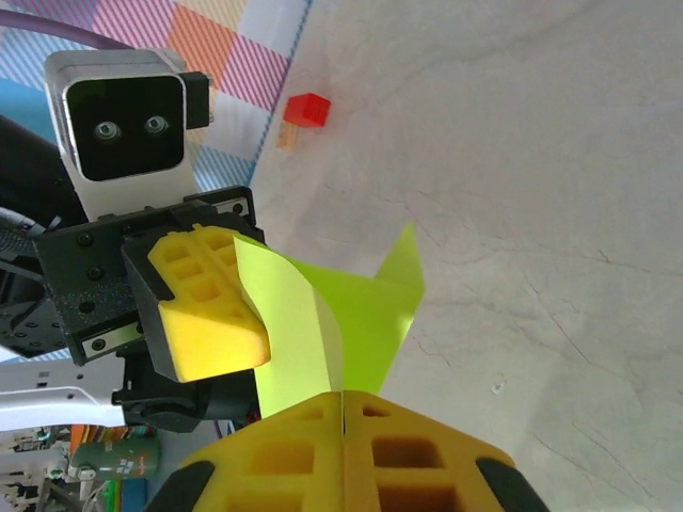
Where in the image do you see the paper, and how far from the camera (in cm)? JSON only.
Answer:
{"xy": [358, 321], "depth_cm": 12.3}

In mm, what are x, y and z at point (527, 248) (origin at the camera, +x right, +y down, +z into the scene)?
(113, -6, 247)

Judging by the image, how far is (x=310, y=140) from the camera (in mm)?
514

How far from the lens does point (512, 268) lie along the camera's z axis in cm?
25.2

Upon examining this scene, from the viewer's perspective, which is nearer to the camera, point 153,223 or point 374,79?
point 153,223

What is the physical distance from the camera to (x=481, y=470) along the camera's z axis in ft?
0.20

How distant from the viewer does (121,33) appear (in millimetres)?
562

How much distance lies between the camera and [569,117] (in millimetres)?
240

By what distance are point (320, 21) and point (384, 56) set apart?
19.6 centimetres

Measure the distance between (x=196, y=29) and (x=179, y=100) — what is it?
0.53 meters

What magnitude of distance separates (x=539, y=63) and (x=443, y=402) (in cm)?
22.7

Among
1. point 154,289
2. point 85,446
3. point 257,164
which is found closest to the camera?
point 154,289

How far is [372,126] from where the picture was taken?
1.330 feet

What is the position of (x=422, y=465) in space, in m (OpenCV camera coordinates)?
(0.015, 0.036, 0.072)

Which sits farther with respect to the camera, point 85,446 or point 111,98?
point 85,446

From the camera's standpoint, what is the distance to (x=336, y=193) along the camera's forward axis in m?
0.44

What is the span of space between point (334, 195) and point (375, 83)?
119mm

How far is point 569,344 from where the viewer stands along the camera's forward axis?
0.22 meters
